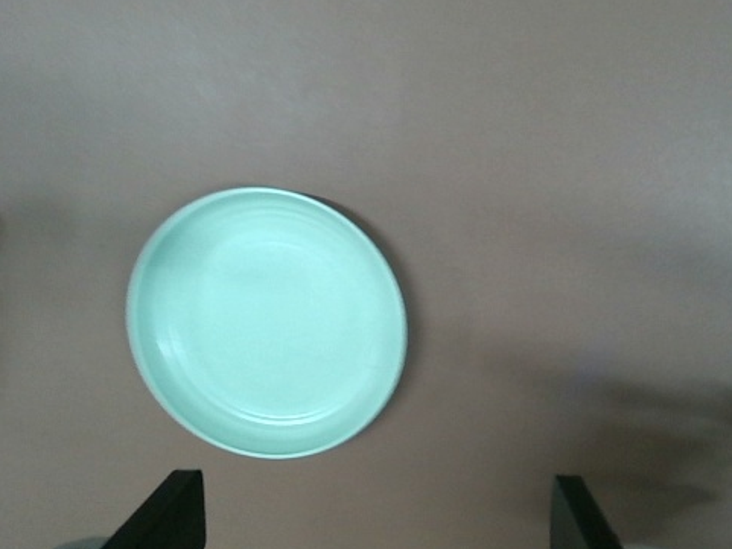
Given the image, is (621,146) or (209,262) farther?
(209,262)

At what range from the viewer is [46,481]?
0.50 metres

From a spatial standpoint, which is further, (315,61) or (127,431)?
(127,431)

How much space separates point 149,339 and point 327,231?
154 millimetres

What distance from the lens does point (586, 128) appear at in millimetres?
391

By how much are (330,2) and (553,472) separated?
1.237ft

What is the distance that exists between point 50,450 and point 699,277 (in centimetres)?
52.1

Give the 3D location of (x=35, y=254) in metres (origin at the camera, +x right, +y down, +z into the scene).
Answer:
(-0.248, -0.015, 0.464)

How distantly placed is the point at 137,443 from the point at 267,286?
17.4 cm

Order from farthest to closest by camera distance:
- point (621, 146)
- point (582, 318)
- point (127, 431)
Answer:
point (127, 431) > point (582, 318) > point (621, 146)

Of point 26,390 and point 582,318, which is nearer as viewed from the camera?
point 582,318

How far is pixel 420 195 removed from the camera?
1.361 feet

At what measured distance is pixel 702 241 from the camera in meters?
0.39

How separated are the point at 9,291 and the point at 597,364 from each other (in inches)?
17.66

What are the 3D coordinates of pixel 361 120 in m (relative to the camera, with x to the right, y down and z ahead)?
(-0.002, -0.106, 0.411)

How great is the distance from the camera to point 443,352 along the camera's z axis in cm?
43.5

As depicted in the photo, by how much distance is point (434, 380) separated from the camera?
440 millimetres

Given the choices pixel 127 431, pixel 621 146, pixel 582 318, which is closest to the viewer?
pixel 621 146

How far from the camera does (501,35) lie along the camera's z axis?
387mm

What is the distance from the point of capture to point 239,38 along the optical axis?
412 millimetres

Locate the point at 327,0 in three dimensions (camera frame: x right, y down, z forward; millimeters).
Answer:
(-25, -183, 399)

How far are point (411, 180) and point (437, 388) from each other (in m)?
0.16

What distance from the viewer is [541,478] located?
444 millimetres
